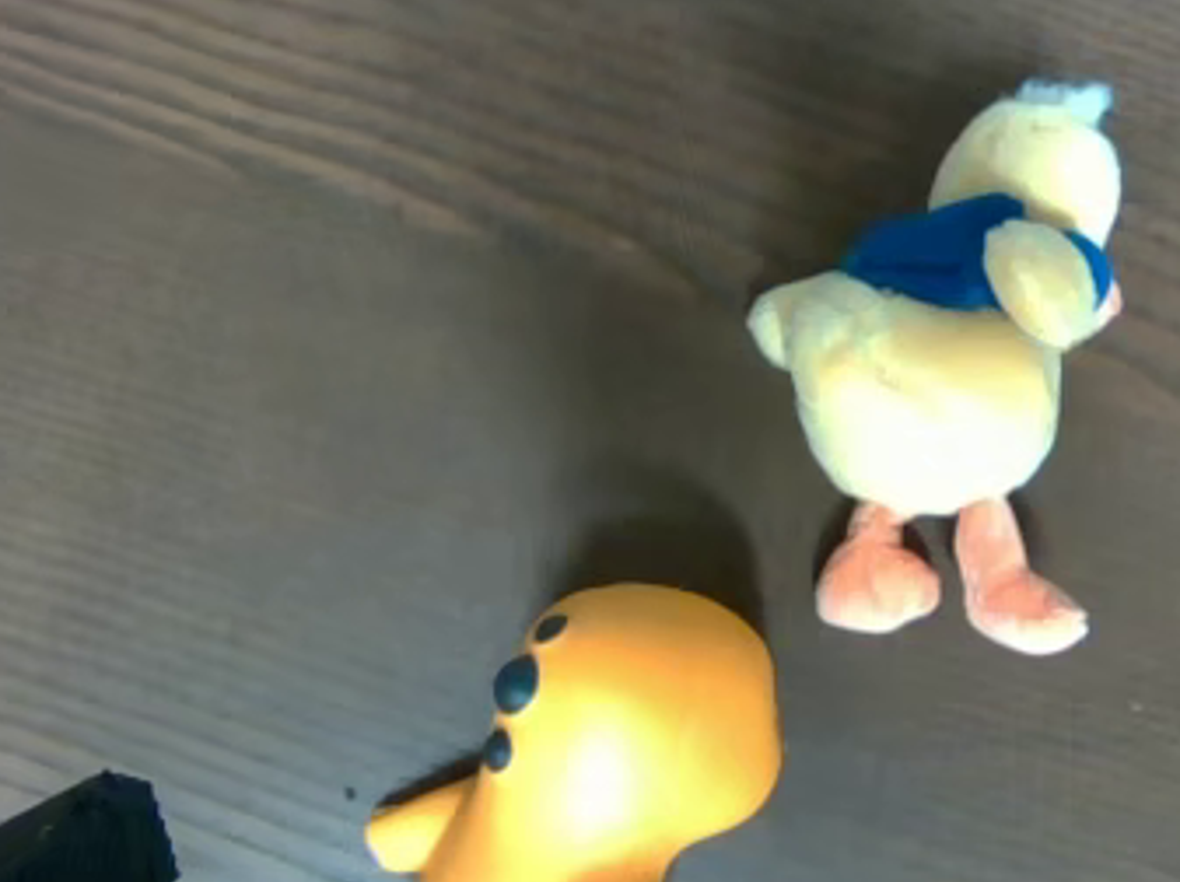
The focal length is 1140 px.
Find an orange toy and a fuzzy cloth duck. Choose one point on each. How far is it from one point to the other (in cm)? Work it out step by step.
Orange toy: at (628, 768), depth ≈ 24.3 cm
Fuzzy cloth duck: at (915, 337), depth ≈ 26.3 cm
Difference across the image ≈ 11.4 cm
Depth difference = 26.3 - 24.3 = 2.0 cm
Total distance = √(difference across the image² + depth difference²) = √(11.4² + 2.0²) = 11.6 cm
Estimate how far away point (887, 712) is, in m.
0.311
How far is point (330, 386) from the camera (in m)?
0.315
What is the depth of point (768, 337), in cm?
30.9
